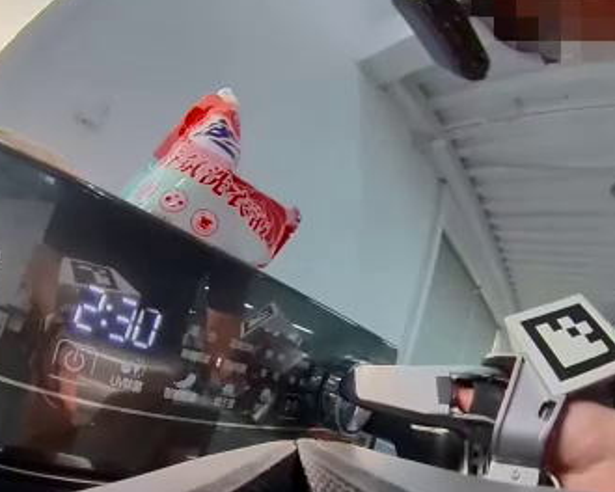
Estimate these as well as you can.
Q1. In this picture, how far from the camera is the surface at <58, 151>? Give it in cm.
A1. 64.0 centimetres

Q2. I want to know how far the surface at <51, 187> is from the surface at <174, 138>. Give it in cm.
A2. 22.5 centimetres

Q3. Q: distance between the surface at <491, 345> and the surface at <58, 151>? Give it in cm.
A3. 516.6 centimetres

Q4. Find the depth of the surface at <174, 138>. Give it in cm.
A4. 30.1 centimetres

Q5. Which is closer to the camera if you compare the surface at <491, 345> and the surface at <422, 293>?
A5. the surface at <422, 293>

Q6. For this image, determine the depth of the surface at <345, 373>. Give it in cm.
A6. 18.8 centimetres

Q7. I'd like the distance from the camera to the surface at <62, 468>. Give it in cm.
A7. 7.8 centimetres

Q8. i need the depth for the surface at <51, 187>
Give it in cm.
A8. 10.0 centimetres

